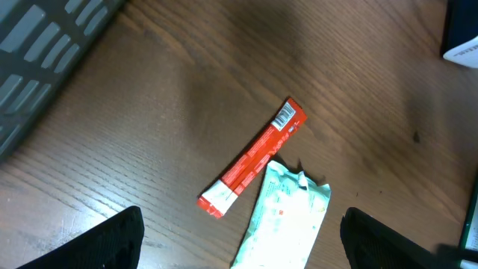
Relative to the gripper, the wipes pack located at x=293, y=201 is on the right.
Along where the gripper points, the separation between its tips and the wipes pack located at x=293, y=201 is thirteen centimetres.
